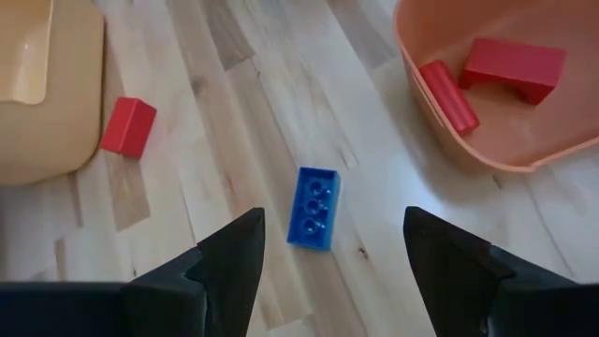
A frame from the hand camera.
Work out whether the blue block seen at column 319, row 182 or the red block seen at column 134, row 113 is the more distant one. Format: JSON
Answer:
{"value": "red block"}
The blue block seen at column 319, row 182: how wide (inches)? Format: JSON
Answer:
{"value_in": 1.4}
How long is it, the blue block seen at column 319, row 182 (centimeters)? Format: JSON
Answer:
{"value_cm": 6.5}
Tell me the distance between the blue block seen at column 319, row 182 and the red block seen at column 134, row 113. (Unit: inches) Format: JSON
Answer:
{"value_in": 8.7}
